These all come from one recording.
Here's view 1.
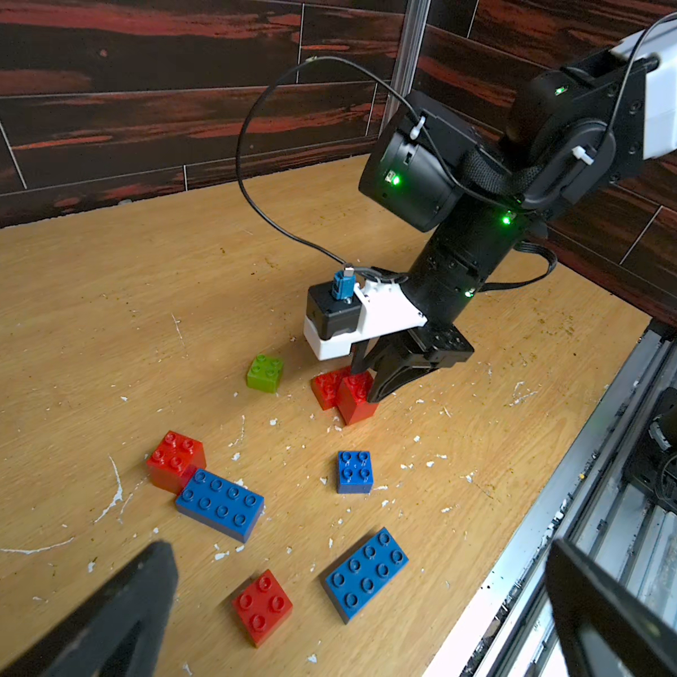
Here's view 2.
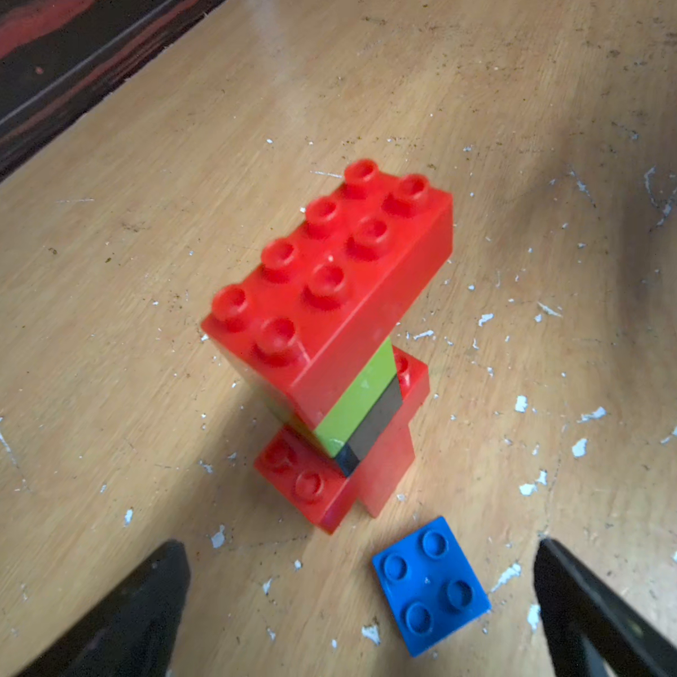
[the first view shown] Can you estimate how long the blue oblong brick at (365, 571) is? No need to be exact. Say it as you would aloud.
seven centimetres
